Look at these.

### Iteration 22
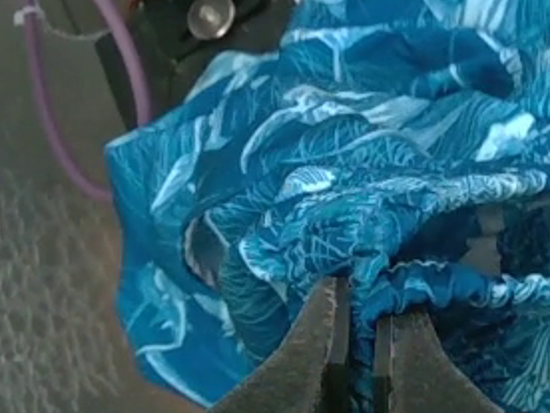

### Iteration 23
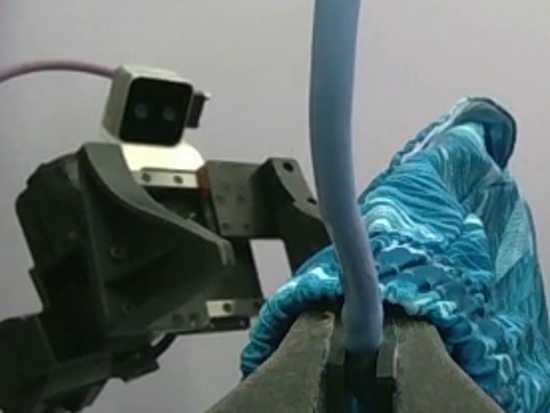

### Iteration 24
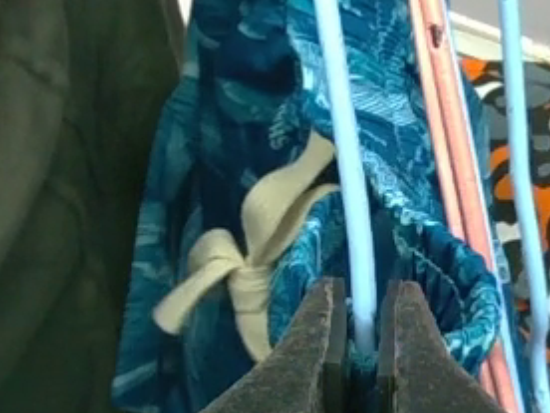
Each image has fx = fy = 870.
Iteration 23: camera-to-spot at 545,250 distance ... 82.3cm.
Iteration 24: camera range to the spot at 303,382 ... 9.9cm.
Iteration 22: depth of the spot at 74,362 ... 51.2cm.
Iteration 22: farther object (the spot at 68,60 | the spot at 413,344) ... The spot at 68,60.
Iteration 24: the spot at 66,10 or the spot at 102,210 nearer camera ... The spot at 66,10.
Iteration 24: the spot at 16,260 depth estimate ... 27.2cm.
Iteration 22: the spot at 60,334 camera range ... 52.1cm.
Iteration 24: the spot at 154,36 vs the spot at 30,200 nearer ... The spot at 30,200.
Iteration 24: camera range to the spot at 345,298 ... 13.3cm.
